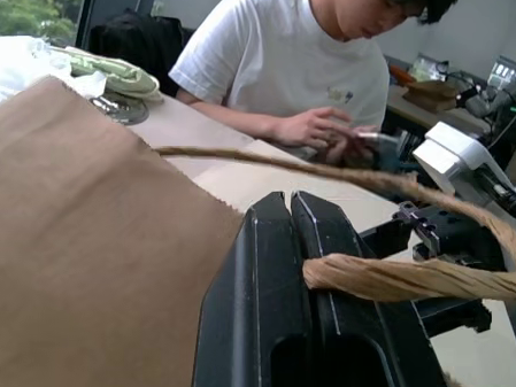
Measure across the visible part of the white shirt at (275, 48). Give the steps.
Actual size ≈ 41.9 cm
Opposite edges: (192, 38), (385, 62)
Size in pixels = √((385 − 192)² + (62 − 38)²) = 194 px
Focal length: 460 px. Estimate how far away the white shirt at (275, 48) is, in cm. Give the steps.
Depth = focal length × actual size ÷ size in pixels = 460 × 41.9 ÷ 194 = 99.4 cm
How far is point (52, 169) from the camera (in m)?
0.13
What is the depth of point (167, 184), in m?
0.13
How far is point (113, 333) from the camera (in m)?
0.10
